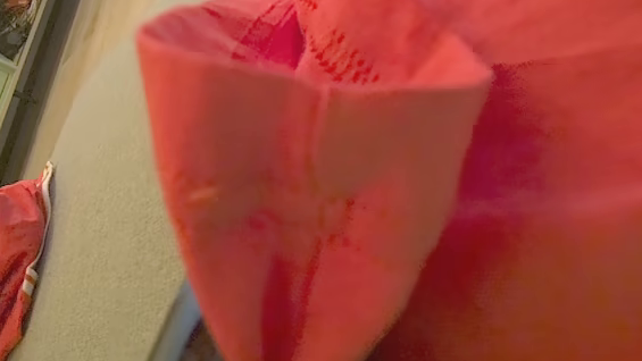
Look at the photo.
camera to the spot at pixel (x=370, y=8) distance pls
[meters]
0.109
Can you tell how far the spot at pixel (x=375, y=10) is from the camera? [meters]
0.108
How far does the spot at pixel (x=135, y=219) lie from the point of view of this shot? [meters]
0.295
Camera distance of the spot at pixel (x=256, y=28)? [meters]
0.116
